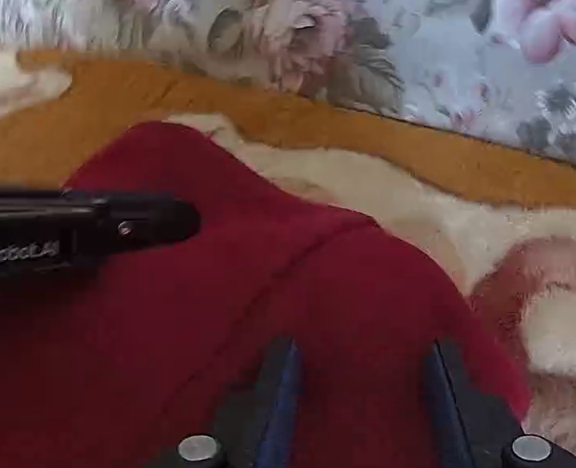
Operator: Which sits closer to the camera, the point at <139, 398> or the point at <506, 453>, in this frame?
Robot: point at <506, 453>
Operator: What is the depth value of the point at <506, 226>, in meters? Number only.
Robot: 0.198
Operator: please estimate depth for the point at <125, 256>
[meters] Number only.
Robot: 0.159
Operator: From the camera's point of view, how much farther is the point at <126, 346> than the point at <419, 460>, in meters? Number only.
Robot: 0.031
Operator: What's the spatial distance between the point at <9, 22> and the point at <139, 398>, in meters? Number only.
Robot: 0.577
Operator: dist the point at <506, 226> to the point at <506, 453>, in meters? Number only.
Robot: 0.150
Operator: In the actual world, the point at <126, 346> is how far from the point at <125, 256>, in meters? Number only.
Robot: 0.043
